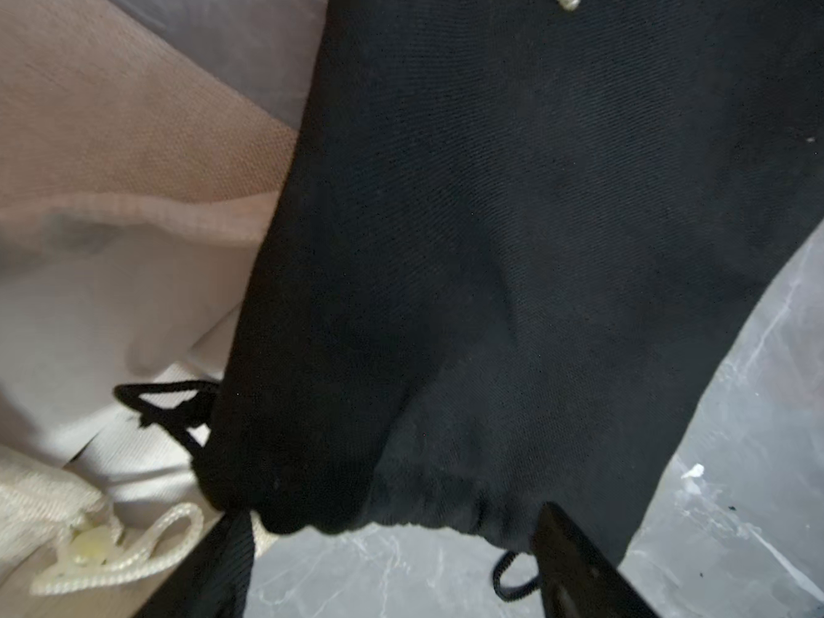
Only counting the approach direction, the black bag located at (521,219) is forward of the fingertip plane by 7.1 cm.
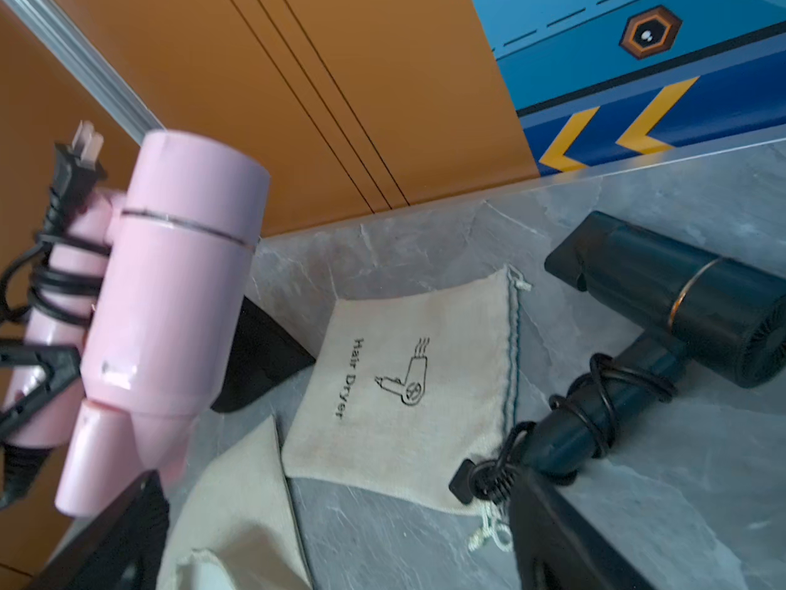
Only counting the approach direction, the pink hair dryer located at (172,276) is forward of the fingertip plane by 9.7 cm.
